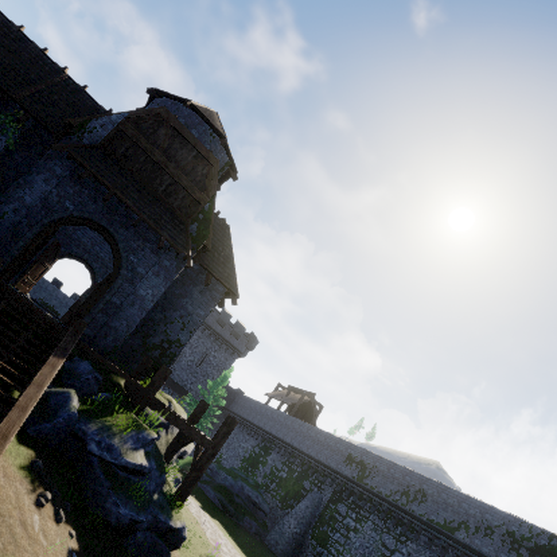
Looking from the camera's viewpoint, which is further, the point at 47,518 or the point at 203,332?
the point at 203,332

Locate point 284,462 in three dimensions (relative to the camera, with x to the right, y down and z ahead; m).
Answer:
(0.39, 17.66, 41.29)

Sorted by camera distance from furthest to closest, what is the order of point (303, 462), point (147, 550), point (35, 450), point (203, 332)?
1. point (203, 332)
2. point (303, 462)
3. point (147, 550)
4. point (35, 450)

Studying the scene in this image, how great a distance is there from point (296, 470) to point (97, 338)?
29661 mm

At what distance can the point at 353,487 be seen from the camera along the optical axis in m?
33.2

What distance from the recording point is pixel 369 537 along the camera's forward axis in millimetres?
29510

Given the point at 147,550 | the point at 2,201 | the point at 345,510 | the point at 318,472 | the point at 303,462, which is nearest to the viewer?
the point at 147,550

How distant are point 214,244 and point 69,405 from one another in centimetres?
1226

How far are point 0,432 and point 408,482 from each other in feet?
92.2

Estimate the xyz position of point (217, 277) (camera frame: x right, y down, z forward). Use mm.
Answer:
(-2983, -32, 20178)

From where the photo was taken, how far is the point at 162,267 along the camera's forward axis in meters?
16.5

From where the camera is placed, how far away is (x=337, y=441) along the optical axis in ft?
123

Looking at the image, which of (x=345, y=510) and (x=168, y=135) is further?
(x=345, y=510)

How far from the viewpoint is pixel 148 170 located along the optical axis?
1664 centimetres

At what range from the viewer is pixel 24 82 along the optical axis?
17.4 m

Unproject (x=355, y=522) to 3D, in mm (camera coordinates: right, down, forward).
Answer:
(5384, 17488, 31061)

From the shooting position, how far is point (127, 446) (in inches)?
434

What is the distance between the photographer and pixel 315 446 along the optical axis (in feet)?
128

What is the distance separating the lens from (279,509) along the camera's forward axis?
123 ft

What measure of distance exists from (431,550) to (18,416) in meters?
26.3

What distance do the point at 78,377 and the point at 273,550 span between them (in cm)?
2723

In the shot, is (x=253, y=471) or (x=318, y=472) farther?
(x=253, y=471)

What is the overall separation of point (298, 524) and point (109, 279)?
2718 cm
